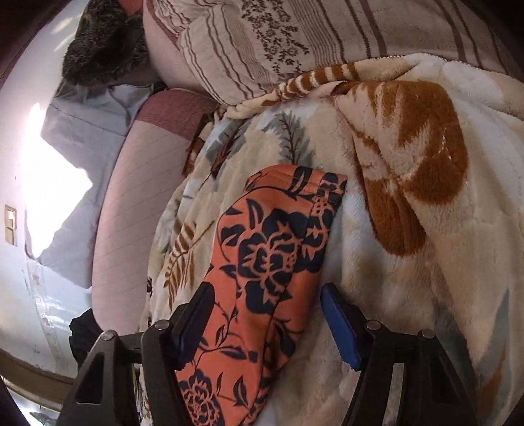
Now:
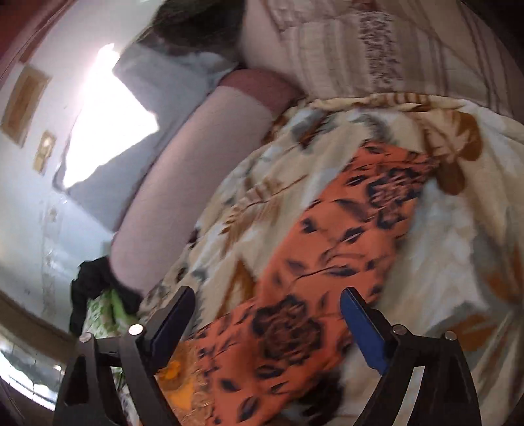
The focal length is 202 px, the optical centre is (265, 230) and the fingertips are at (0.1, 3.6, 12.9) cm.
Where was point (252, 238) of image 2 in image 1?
[183, 300]
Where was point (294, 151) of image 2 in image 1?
[207, 185]
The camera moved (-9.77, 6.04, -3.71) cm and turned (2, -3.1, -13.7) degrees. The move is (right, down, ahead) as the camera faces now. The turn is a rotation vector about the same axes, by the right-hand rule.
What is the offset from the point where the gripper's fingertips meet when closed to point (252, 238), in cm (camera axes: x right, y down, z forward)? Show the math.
Match in image 1: (183, 300)
Lens distortion: too large to triangulate
Depth by eye ~ 27.9 cm
Right of the camera = (x - centre x) * depth / focal length = (252 - 265) * 27.9 / 202 = -1.8 cm
Down from the camera = (y - centre y) * depth / focal length = (238 - 230) * 27.9 / 202 = 1.1 cm
Offset = (right, down, depth) - fingertips = (-1.8, 1.1, 27.9) - (0.1, 3.6, 12.9) = (-1.9, -2.5, 15.0) cm
Between the fingers? no
